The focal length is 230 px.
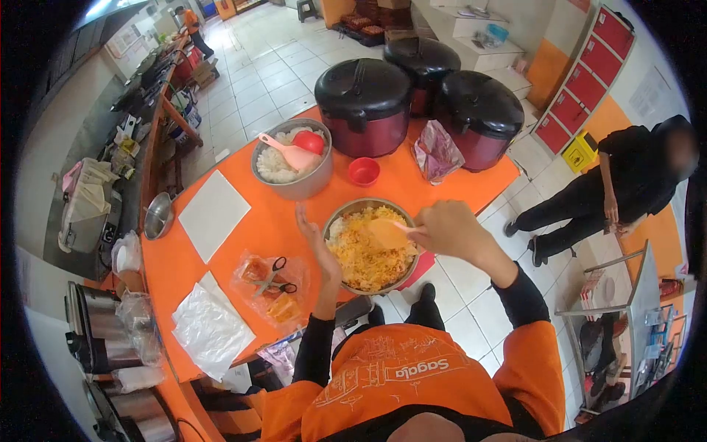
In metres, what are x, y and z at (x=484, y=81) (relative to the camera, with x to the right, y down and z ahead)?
(0.363, -0.406, 0.479)

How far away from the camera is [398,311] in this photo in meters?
1.306

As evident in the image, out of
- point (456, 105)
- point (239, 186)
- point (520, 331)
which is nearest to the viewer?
point (520, 331)

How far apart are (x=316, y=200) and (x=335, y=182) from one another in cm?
7.8

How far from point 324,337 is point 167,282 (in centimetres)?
65.8

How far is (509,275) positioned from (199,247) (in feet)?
2.798

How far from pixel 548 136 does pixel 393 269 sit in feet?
7.967

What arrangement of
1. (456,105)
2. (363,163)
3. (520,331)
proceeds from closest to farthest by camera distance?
1. (520,331)
2. (456,105)
3. (363,163)

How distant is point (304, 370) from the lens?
1.253 feet

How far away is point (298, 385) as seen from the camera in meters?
0.315

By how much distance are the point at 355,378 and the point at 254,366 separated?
1.252 meters

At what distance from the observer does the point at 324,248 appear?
1.245 ft

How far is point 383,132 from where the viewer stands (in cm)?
58.8

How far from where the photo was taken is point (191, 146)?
1912 mm

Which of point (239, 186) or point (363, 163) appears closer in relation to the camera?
point (363, 163)

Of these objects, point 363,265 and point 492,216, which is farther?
point 492,216

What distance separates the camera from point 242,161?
29.17 inches

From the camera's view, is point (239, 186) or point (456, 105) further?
point (239, 186)

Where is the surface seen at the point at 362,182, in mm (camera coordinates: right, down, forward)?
(12, -114, 637)

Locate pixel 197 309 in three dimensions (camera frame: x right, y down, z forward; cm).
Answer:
(-52.3, 28.3, 55.5)

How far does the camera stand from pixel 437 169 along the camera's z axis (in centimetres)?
60.6

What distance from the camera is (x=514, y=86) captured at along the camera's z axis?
5.006 feet

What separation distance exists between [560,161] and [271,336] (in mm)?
2965
